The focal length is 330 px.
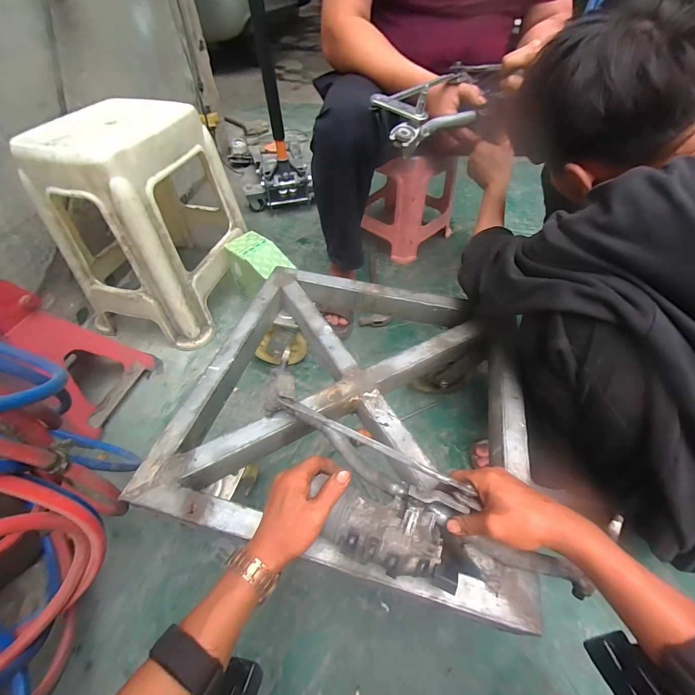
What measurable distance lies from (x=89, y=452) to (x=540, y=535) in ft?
2.75

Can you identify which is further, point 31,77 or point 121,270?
point 121,270

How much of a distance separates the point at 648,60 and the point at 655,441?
15.72 inches

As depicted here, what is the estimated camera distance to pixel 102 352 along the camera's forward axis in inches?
29.08

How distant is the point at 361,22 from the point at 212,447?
2.655ft

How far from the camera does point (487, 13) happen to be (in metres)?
0.68

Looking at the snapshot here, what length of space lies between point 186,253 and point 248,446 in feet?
3.13

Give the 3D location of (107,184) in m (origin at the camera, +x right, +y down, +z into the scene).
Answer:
(-0.462, -0.313, 0.629)

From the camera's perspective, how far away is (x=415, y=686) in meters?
0.46

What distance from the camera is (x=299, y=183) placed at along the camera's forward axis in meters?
1.23

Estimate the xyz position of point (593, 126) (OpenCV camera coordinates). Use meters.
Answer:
(0.276, -0.248, 0.375)

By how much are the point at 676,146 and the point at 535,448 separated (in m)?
0.46

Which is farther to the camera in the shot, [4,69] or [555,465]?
[4,69]

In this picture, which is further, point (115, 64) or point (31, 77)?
point (115, 64)

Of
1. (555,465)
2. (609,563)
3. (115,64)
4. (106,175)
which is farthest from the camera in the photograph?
(115,64)

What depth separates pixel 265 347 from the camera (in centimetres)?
78.8

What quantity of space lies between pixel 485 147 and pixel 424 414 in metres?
0.54

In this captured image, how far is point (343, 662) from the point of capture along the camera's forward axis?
1.580 ft

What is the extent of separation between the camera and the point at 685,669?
0.23 m

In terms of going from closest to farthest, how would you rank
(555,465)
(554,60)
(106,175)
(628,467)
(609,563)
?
(609,563) < (554,60) < (628,467) < (555,465) < (106,175)

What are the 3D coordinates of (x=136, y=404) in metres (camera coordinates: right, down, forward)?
(-0.501, 0.136, 0.770)

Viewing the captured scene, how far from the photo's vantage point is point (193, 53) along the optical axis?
127.6 cm

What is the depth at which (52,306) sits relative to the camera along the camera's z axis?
2.703ft
